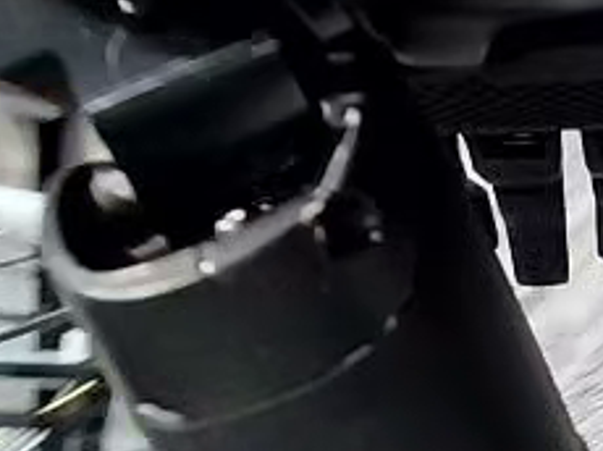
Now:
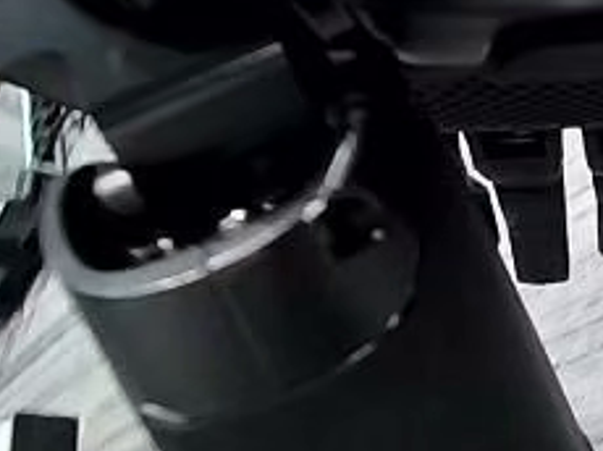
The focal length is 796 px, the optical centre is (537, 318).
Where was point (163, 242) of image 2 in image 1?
on the gripper
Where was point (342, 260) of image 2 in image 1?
on the gripper
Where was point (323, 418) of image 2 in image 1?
on the gripper
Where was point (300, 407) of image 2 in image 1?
on the gripper
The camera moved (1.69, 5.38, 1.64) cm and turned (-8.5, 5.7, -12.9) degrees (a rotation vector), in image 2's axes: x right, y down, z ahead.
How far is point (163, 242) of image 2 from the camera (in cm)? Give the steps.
Match in image 1: it moves with the camera, so can't triangulate
Estimated depth: about 5.7 cm
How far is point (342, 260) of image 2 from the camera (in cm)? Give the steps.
Match in image 1: it moves with the camera, so can't triangulate
Estimated depth: about 5.0 cm
